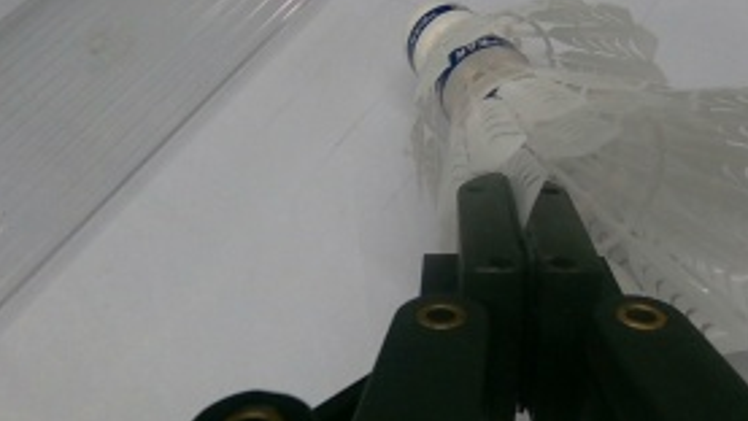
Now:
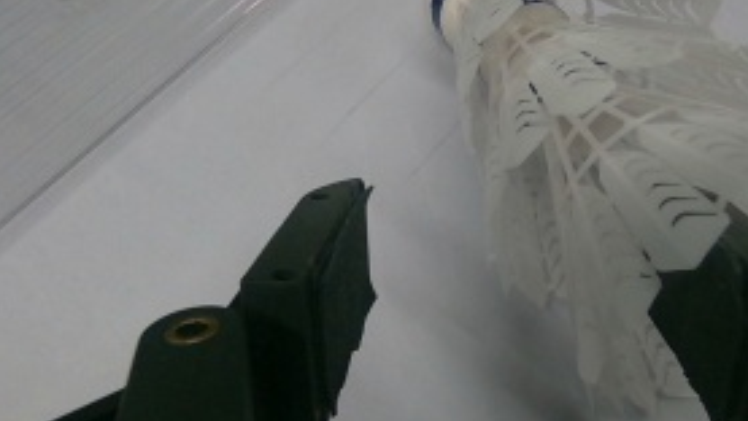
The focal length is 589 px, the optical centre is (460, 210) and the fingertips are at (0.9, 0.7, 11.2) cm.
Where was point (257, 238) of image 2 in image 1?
[259, 264]
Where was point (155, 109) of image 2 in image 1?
[172, 148]
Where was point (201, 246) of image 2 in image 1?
[211, 273]
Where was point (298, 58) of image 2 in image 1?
[294, 94]
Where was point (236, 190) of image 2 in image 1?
[240, 220]
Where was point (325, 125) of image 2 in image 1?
[316, 157]
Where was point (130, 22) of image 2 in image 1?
[150, 70]
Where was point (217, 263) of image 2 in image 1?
[224, 287]
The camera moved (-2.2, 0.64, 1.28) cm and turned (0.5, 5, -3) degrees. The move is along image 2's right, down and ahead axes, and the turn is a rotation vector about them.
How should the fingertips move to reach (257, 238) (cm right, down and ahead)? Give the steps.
In image 1: (259, 264)
Lens distortion: small
Without the rotation = (259, 264) rotated by (-0.5, -5, 3) degrees = (197, 259)
Disparity in x = 197 − 257 = -60 px
Pixels from centre = 197 − 460 = -263 px
Depth = (focal length × move right − pixels from centre × move ahead) / disparity = (589 × (-2.2) − (-263) × 1.28) / (-60) = (-1295.8 − (-336.64)) / (-60) = -959.16 / (-60) = 16.0 cm
Right of the camera = (x − centre x) × depth / focal length = (257 − 460) × 16.0 / 589 = -5.5 cm
Down from the camera = (y − centre y) × depth / focal length = (238 − 210) × 16.0 / 589 = 0.8 cm
Offset = (right, down, depth) − fingertips = (-5.5, 0.8, 16.0) − (0.9, 0.7, 11.2) = (-6.4, 0.1, 4.8) cm
Would the fingertips close on that exact spot? no
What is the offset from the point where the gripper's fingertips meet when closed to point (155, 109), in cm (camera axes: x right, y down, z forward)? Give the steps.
In image 1: (172, 148)
Lens distortion: small
Without the rotation = (172, 148) rotated by (-0.5, -5, 3) degrees = (109, 133)
Disparity in x = 109 − 155 = -46 px
Pixels from centre = 109 − 460 = -351 px
Depth = (focal length × move right − pixels from centre × move ahead) / disparity = (589 × (-2.2) − (-351) × 1.28) / (-46) = (-1295.8 − (-449.28)) / (-46) = -846.52 / (-46) = 18.4 cm
Right of the camera = (x − centre x) × depth / focal length = (155 − 460) × 18.4 / 589 = -9.5 cm
Down from the camera = (y − centre y) × depth / focal length = (109 − 210) × 18.4 / 589 = -3.2 cm
Offset = (right, down, depth) − fingertips = (-9.5, -3.2, 18.4) − (0.9, 0.7, 11.2) = (-10.4, -3.9, 7.2) cm
Would the fingertips close on that exact spot? no
